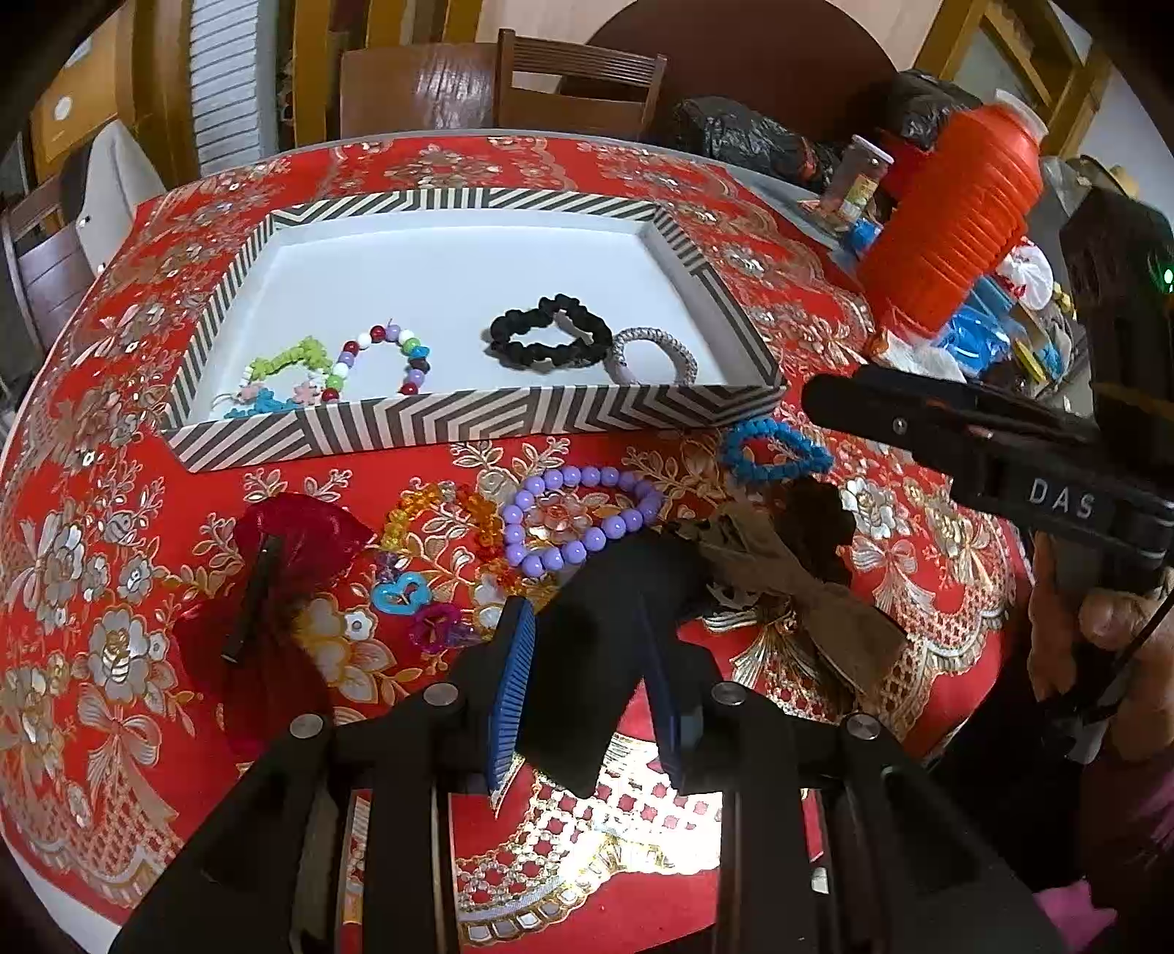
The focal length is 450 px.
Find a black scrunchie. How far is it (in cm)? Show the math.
Position in the image: (515, 323)
Edges: (489, 330), (610, 330)
Size in the image = 610 - 489 = 121 px
Actual size ≈ 7.0 cm
Depth = focal length * actual size / size in the image = 450 * 7.0 / 121 = 26.0 cm
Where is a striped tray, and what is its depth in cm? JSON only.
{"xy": [556, 409], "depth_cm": 20.4}
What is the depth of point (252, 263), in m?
0.225
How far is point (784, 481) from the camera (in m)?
0.244
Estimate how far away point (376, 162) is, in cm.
38.2
